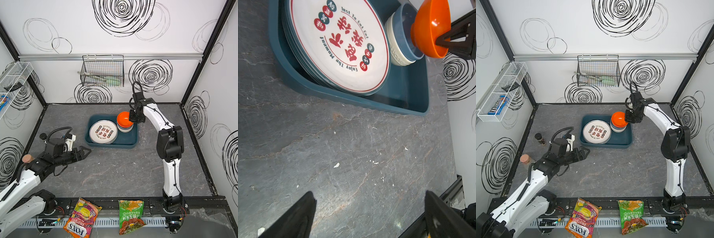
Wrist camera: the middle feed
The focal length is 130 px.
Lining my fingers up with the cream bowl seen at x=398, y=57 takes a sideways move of 6.9 cm right.
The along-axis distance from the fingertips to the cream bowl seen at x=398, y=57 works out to 28.0 cm.
